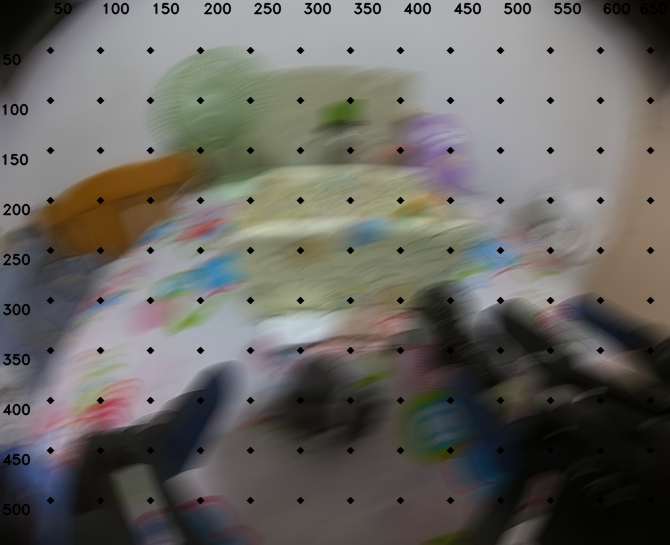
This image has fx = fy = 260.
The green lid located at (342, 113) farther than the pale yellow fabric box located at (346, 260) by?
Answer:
about 23.6 centimeters
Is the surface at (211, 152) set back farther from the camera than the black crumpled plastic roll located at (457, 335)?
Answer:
yes
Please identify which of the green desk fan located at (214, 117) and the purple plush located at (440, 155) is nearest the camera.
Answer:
the green desk fan
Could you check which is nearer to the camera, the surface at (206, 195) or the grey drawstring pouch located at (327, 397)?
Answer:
the grey drawstring pouch located at (327, 397)
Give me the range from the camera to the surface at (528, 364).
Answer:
about 7.6 centimeters
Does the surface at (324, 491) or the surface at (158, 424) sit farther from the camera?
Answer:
the surface at (324, 491)
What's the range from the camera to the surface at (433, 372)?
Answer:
about 19.5 centimeters
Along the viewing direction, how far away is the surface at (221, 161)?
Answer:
about 57.2 centimeters
